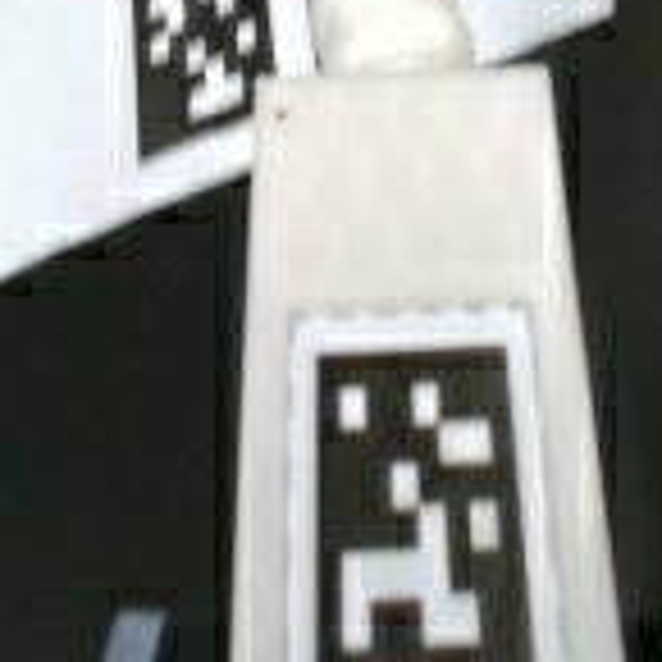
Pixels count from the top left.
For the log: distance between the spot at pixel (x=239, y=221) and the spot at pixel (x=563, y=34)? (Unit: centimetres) Approximately 11.2 centimetres.
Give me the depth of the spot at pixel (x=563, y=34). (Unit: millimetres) Approximately 233 millimetres.
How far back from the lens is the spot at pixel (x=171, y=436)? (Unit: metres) Approximately 0.212 metres.
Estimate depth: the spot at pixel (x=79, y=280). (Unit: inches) Approximately 9.1 inches.
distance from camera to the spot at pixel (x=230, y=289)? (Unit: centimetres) Approximately 22.3 centimetres.
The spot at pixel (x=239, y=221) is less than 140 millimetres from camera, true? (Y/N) N.
